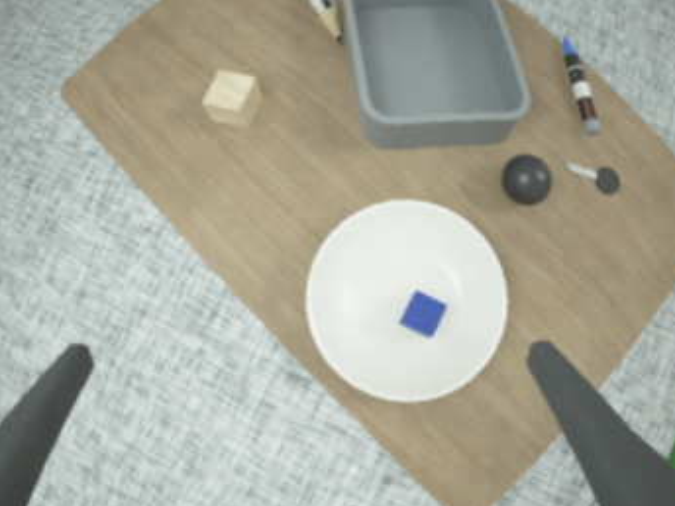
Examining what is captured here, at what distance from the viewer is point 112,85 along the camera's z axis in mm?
388

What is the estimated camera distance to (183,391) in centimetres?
32.6

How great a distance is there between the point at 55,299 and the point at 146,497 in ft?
0.596

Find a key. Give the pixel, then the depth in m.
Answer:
[601,179], 0.348 m

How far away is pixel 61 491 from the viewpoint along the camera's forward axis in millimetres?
309

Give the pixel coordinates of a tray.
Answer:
[432, 61]

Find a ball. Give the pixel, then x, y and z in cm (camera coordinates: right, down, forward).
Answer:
[526, 179], at (13.4, -5.5, 31.3)

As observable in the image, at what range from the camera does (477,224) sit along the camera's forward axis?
1.133ft

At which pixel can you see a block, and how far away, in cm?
[422, 314], 30.4 cm

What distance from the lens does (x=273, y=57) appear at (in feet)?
1.261

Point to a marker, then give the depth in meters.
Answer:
[320, 0], 0.377 meters

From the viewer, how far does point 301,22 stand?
393 millimetres

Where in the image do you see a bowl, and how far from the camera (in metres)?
(379, 289), 0.333 metres

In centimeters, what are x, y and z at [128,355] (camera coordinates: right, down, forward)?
(-16.4, 7.7, 33.3)

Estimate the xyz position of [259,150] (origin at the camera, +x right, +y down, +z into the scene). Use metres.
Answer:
(-0.061, -0.083, 0.365)

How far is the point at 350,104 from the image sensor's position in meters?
0.371

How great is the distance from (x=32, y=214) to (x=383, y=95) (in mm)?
327

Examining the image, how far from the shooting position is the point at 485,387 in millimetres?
318
